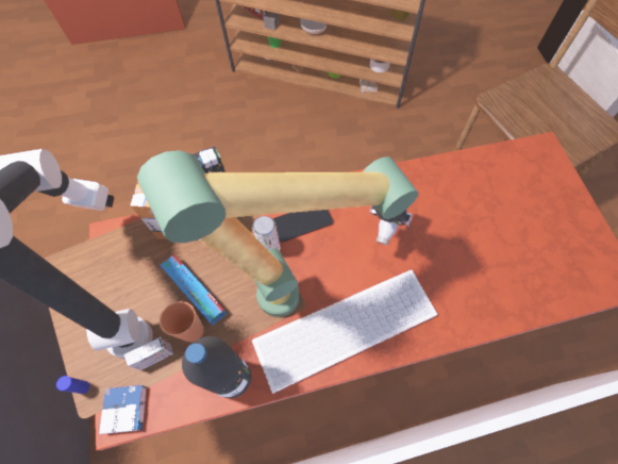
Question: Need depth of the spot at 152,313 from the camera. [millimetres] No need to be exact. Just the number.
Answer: 1027

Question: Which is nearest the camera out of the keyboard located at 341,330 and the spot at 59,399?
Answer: keyboard located at 341,330

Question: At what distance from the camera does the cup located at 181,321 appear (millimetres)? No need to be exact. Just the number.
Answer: 988

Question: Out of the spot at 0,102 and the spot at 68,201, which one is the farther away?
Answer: spot at 0,102

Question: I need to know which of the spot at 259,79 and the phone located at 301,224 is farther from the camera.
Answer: spot at 259,79

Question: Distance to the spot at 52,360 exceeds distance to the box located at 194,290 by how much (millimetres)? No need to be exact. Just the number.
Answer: 391

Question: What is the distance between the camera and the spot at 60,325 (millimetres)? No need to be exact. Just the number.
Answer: 1021

